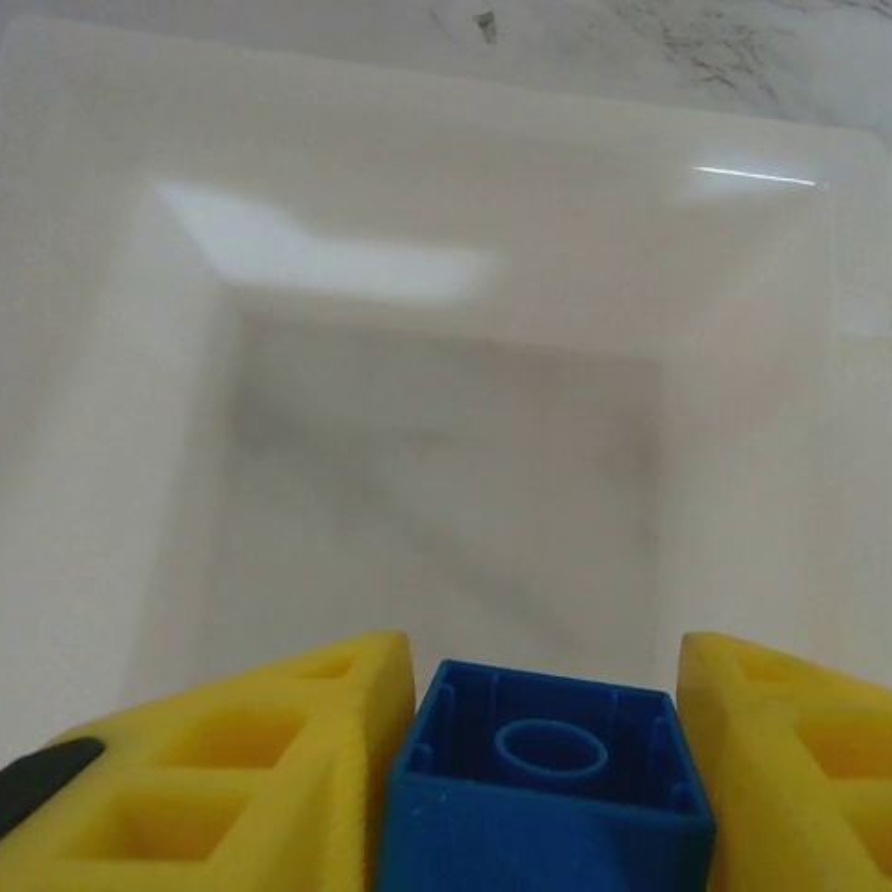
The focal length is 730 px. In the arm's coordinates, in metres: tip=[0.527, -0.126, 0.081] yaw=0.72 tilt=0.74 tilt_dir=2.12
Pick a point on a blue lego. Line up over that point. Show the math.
Blue lego: at (500, 813)
Where the gripper would land: (545, 669)
Error right in the picture ≈ -0.008 m
Error up in the picture ≈ -0.010 m
Picture right, in the arm's axes = (cos(yaw), sin(yaw)) = (cos(0.72), sin(0.72)) = (0.752, 0.659)
Picture up, in the arm's axes = (-sin(yaw), cos(yaw)) = (-0.659, 0.752)
Move = error right × picture right + error up × picture up = -0.008 × (0.752, 0.659) + (-0.010) × (-0.659, 0.752) = (0.001, -0.013) m
New position = tip + move = (0.527, -0.126) + (0.001, -0.013) = (0.528, -0.139) m
Length of the move = √(0.001² + (-0.013)²) = 0.013 m
Already lined up (within 0.02 m)? 0.013 < 0.02, so yes
